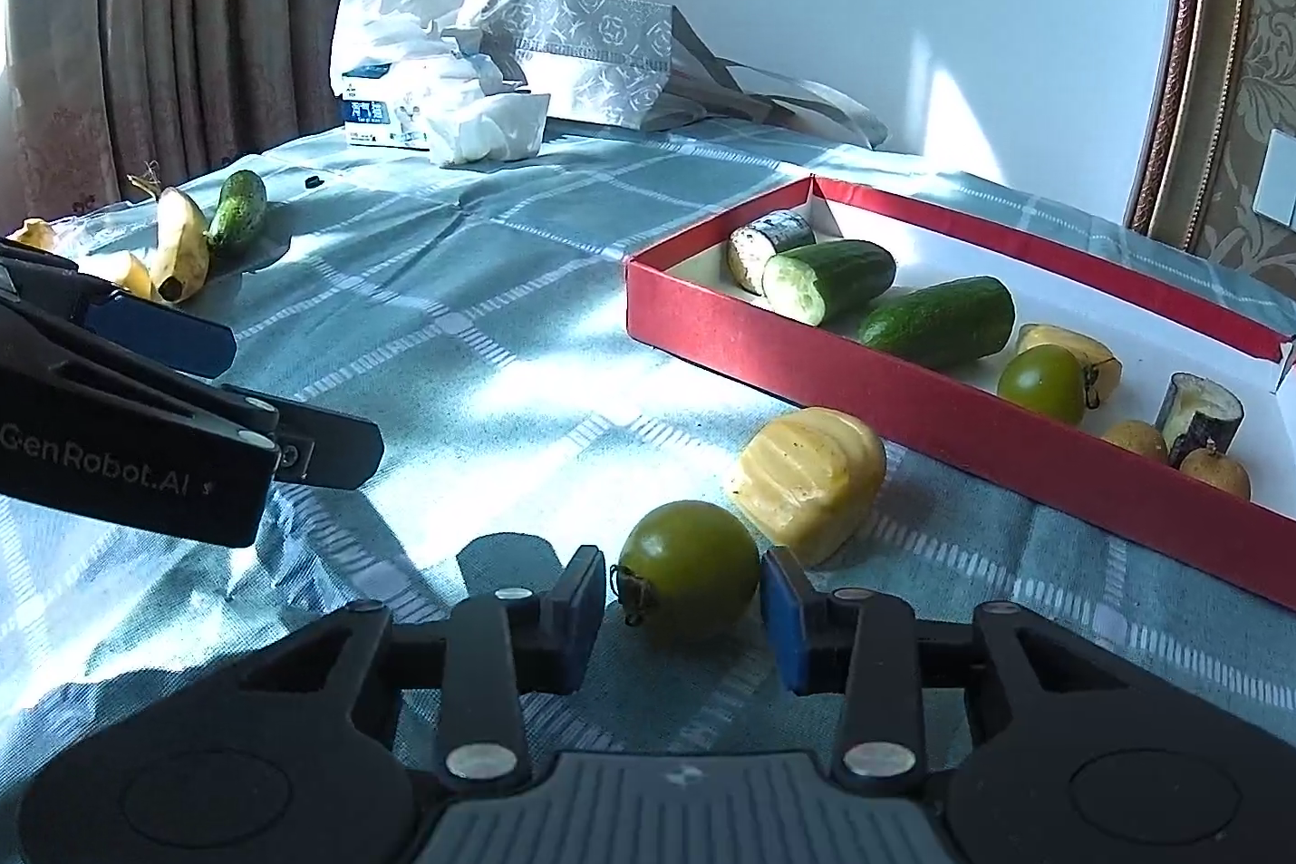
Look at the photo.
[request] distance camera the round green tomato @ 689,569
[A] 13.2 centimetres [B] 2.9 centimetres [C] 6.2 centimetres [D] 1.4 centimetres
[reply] [A]
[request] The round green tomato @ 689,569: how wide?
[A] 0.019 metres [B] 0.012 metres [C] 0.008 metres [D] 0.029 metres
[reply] [D]
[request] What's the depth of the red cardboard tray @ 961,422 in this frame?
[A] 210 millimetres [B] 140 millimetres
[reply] [A]
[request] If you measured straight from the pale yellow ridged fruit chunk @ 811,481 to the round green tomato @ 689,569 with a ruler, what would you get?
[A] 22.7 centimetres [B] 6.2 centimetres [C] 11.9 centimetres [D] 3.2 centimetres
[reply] [B]
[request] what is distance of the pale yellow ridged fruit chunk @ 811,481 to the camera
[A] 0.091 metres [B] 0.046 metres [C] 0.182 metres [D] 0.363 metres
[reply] [C]
